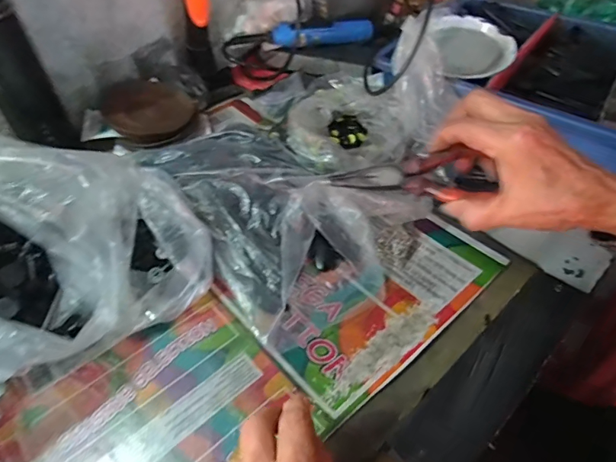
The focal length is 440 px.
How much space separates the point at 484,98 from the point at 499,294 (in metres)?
0.189

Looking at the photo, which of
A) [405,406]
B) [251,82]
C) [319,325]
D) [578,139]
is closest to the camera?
[405,406]

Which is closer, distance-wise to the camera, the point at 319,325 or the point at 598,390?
the point at 319,325

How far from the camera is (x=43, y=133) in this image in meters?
0.543

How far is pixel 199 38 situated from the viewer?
0.662m

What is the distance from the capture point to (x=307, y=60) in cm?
71.0

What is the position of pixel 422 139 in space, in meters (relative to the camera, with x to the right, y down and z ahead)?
(0.137, -0.109, 0.527)

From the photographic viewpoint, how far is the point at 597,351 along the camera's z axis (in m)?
0.754

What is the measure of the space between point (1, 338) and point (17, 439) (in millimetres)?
90

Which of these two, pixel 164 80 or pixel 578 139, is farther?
pixel 164 80

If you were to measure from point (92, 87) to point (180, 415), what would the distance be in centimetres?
49.3

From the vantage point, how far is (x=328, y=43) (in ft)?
2.397

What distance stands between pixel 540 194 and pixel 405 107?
0.867 ft

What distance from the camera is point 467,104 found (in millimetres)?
329

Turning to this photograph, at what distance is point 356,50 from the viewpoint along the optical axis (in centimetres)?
74.1

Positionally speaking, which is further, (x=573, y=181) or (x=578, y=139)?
(x=578, y=139)

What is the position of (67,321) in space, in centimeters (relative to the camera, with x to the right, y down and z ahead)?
(-21.2, 8.0, 39.0)

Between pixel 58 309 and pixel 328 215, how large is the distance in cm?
26.5

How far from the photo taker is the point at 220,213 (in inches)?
17.75

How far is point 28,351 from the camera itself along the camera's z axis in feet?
1.062

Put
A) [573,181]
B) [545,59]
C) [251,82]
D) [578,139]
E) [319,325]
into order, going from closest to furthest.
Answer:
[573,181], [319,325], [578,139], [545,59], [251,82]

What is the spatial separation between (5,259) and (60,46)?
33.1cm

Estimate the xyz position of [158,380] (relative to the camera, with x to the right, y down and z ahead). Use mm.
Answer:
(-125, 125, 370)
